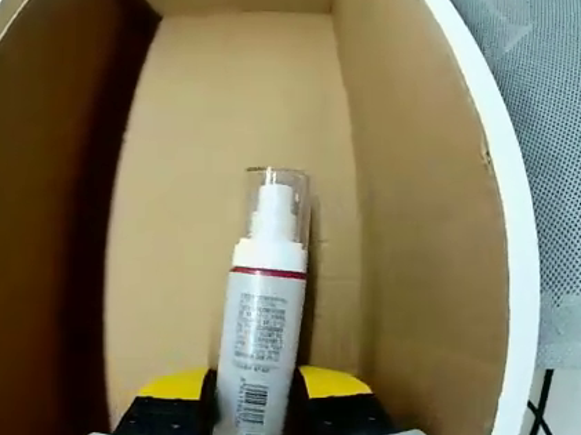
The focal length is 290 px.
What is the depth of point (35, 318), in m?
0.095
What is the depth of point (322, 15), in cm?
15.7
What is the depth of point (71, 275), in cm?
12.1
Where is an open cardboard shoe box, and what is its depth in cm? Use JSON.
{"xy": [25, 257], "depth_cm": 9.3}
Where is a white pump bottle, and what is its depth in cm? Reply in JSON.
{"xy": [260, 326], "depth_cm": 10.0}
